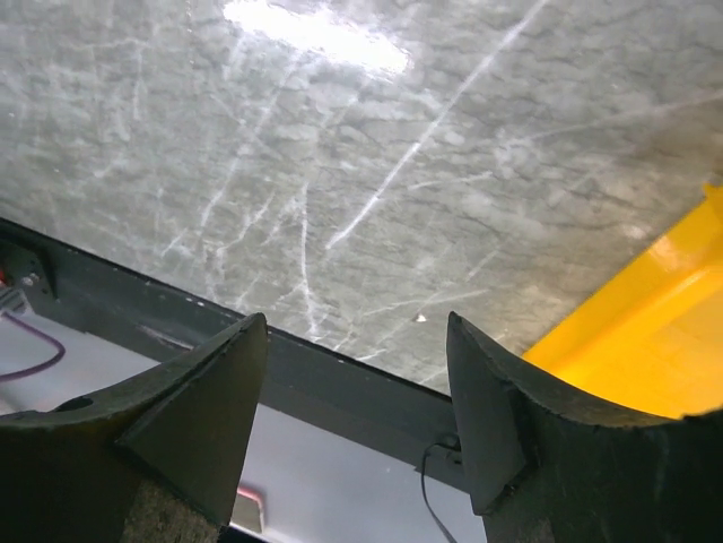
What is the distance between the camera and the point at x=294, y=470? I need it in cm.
53.8
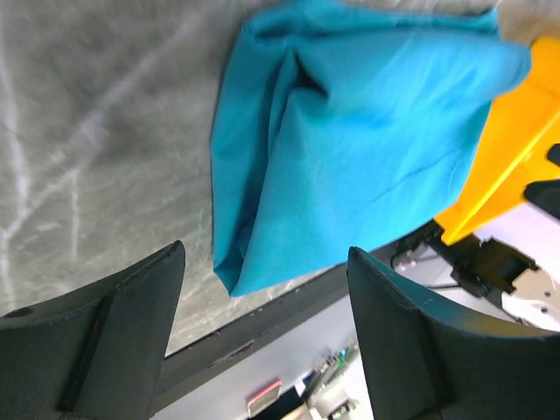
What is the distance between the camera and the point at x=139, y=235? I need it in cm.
20.3
